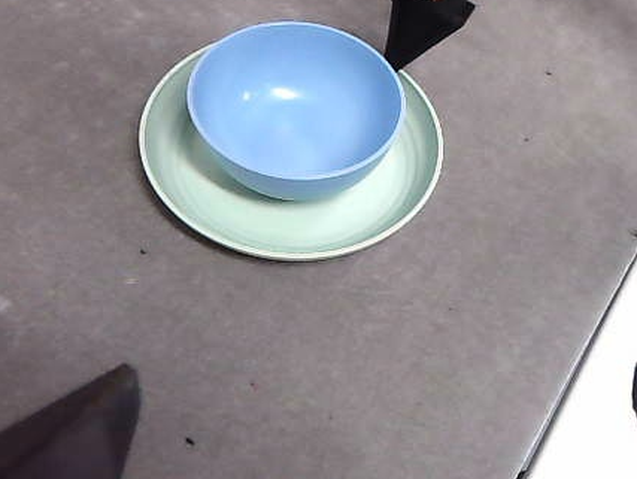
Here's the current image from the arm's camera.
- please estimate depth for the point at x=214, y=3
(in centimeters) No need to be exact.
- ~56 centimeters
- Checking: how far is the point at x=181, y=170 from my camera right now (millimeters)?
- ~457 millimeters
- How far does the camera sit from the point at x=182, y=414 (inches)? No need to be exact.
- ~15 inches
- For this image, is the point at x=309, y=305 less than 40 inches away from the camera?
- yes
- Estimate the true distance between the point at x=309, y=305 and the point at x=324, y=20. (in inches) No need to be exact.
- ~10 inches
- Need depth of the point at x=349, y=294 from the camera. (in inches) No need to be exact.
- ~17 inches
